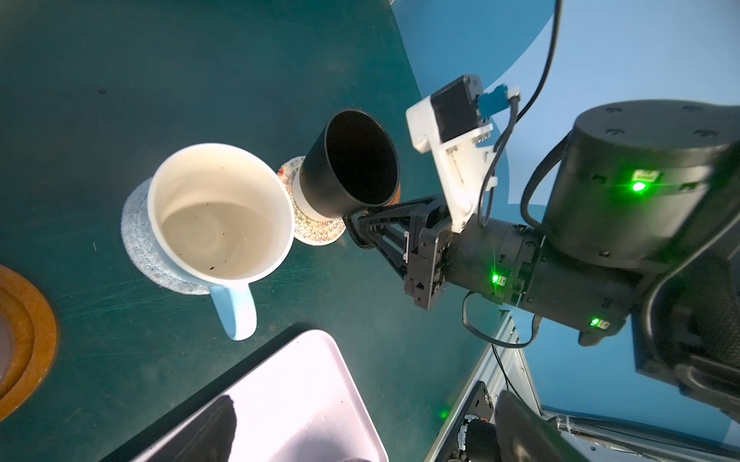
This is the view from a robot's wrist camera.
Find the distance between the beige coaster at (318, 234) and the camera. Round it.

32 centimeters

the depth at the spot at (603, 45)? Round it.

38 centimeters

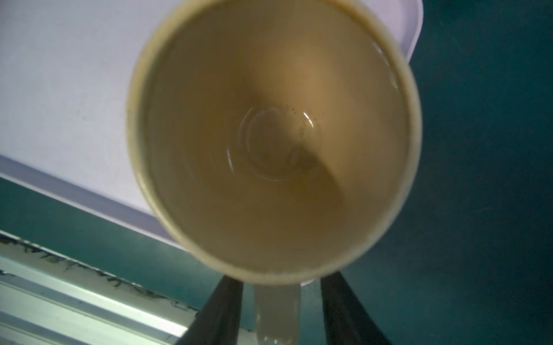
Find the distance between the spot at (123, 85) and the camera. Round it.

14 centimeters

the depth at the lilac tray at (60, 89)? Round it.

14 centimeters

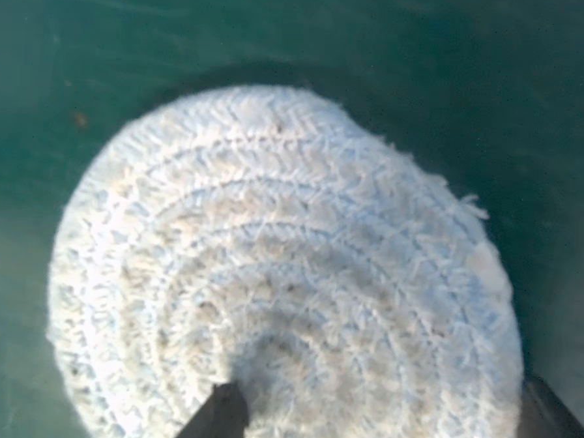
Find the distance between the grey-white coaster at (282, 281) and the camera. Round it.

9 centimeters

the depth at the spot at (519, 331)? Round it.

9 centimeters

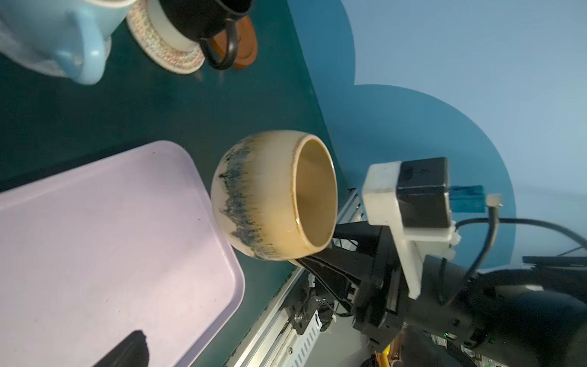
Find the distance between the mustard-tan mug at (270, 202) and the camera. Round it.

17 centimeters

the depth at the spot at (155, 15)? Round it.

28 centimeters

